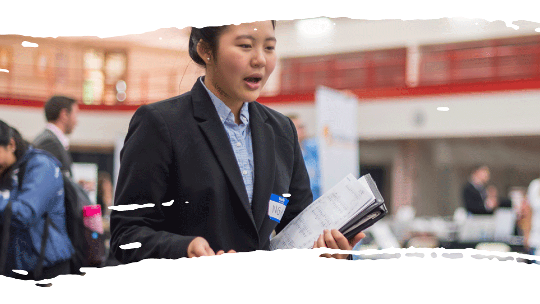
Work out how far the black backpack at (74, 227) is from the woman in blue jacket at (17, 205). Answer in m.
~0.29 m
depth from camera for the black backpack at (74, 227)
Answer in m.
~2.84 m
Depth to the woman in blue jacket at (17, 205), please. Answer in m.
~2.60 m
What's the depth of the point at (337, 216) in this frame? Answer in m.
~1.95 m
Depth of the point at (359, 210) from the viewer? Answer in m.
~1.92 m
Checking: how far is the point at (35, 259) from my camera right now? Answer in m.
~2.64 m
